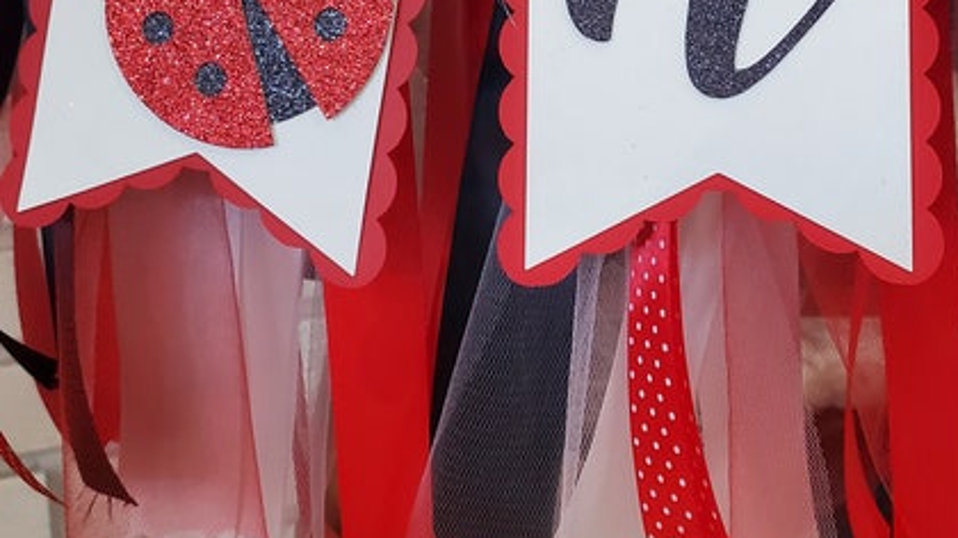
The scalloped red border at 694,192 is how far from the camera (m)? ~0.535 m.
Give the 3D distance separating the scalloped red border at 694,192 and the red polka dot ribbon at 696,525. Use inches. ~4.0 in.
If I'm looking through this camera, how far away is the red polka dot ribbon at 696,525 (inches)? ~21.7 in.
